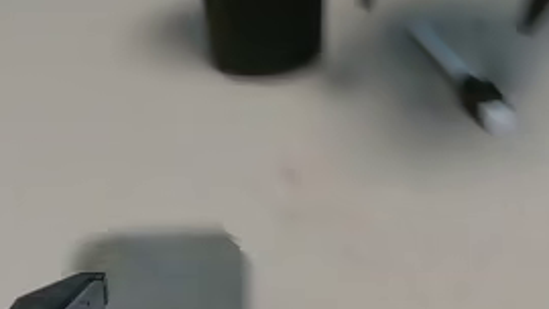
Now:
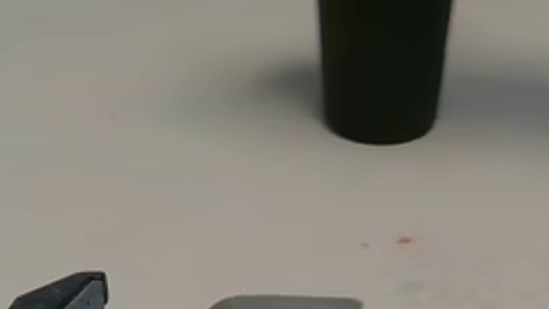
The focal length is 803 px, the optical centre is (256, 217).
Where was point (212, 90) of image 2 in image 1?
[100, 40]
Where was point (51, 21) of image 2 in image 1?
out of view
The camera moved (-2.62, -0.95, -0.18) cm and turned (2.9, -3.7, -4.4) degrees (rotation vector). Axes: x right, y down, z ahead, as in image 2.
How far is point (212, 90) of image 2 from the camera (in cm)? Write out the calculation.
Same point in image 1: (100, 40)
Lens distortion: small
Corrected for the turn = (100, 40) rotated by (-2.9, 3.7, 4.4) degrees = (167, 74)
Disparity in x = 167 - 212 = -45 px
Pixels from centre = 167 - 256 = -89 px
Depth = (focal length * move right - pixels from centre * move ahead) / disparity = (803 * (-2.62) - (-89) * (-0.18)) / (-45) = (-2103.86 - 16.02) / (-45) = -2119.88 / (-45) = 47.1 cm
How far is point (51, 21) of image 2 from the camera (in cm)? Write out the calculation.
Same point in image 1: out of view, so can't triangulate
Depth by eye ~ 58.2 cm
